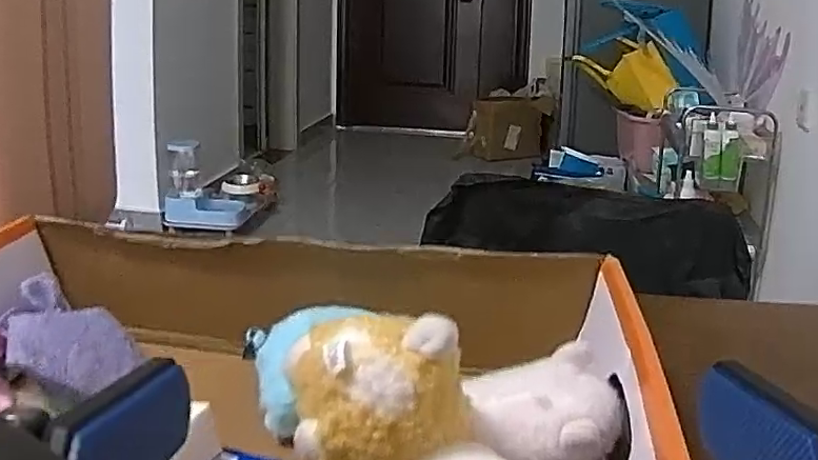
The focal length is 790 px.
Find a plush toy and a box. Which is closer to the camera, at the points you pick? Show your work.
Plush toy: at (378, 388), depth ~ 22.0 cm
Box: at (191, 298), depth ~ 40.8 cm
Depths: 22.0 < 40.8
Answer: plush toy
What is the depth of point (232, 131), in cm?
342.7
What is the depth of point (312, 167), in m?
3.972
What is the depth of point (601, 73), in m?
2.644
